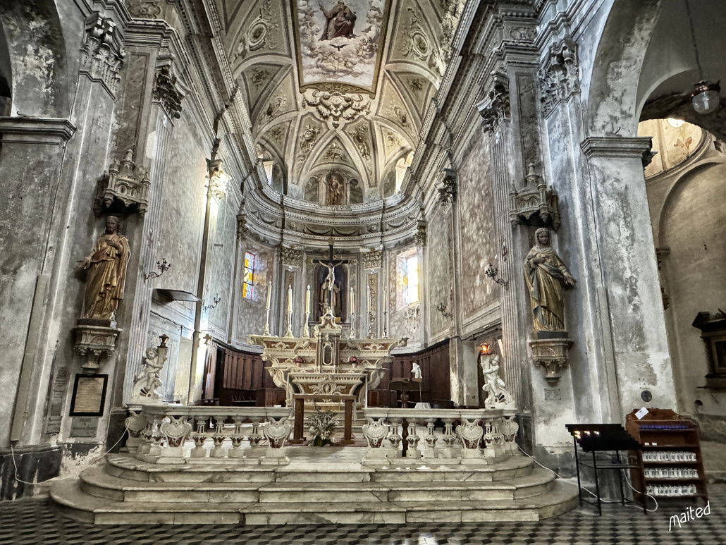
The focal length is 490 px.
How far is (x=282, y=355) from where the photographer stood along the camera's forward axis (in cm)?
1310

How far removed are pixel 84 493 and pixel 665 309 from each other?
13.1 m

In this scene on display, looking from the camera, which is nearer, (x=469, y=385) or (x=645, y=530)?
(x=645, y=530)

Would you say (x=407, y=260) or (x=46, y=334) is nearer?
(x=46, y=334)

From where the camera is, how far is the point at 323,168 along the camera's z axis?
24.2m

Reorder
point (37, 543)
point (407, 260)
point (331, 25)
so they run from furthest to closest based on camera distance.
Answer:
1. point (407, 260)
2. point (331, 25)
3. point (37, 543)

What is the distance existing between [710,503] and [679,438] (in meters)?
0.86

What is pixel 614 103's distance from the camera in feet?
27.8

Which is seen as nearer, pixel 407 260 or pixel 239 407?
pixel 239 407

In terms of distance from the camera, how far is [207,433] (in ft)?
23.0

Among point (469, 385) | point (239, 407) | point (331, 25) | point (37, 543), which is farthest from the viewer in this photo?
point (331, 25)

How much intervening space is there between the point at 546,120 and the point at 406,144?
13081 millimetres

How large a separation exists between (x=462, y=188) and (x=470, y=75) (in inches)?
120

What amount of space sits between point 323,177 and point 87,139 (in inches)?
643

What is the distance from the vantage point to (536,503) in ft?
19.3

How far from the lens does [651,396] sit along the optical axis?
7305 mm

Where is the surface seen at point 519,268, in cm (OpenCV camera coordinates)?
(288, -6, 902)

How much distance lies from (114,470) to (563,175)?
8550 mm

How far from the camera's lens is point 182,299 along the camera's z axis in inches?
418

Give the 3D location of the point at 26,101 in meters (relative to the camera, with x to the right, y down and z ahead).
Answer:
(-5.46, -2.77, 7.98)

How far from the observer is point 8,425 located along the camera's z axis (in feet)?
22.4

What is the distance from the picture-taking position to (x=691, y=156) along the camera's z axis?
12164 mm

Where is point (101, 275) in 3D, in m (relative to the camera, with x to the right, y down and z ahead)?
(-4.21, 0.05, 7.90)
